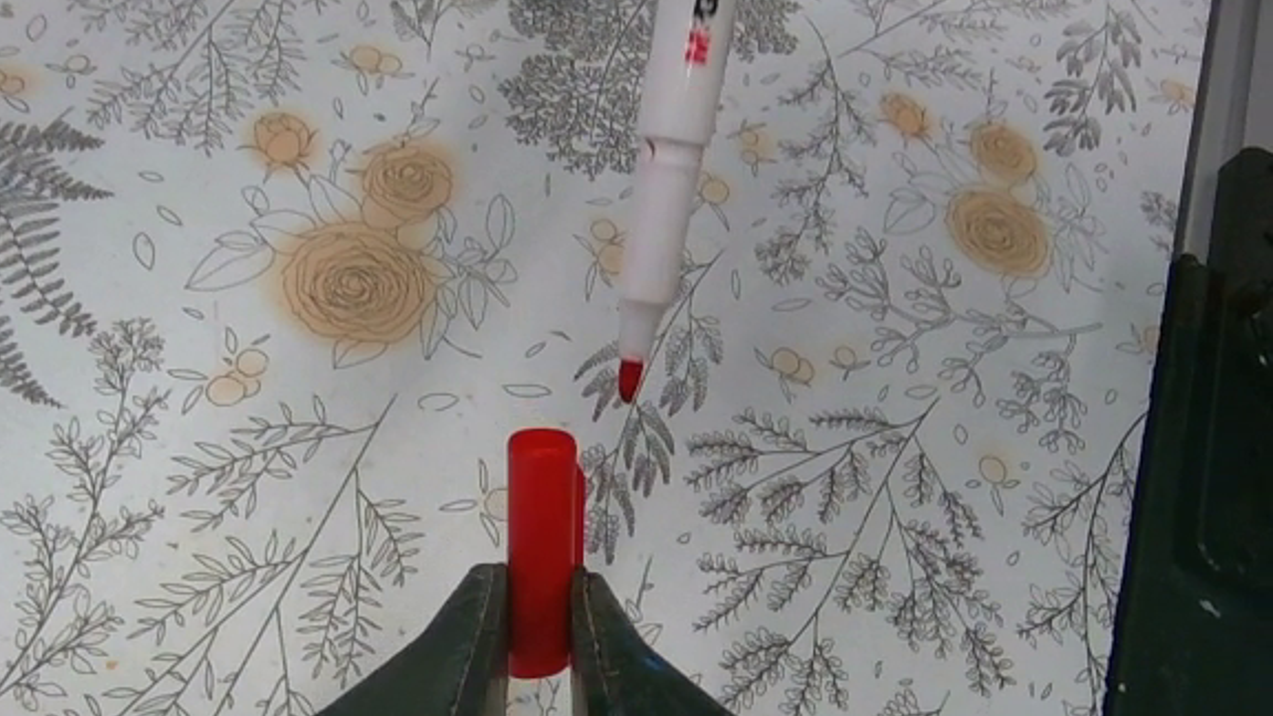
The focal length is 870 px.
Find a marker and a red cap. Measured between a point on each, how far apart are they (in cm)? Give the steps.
Marker: pixel (695, 9), depth ≈ 10.3 cm
Red cap: pixel (544, 474), depth ≈ 13.3 cm
Offset in the image plane ≈ 5.8 cm
Depth offset = 13.3 - 10.3 = 3.0 cm
Straight-line distance = √(offset in the image plane² + depth offset²) = √(5.8² + 3.0²) = 6.5 cm
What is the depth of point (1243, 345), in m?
0.288
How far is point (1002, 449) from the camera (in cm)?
26.0
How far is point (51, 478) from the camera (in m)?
0.204
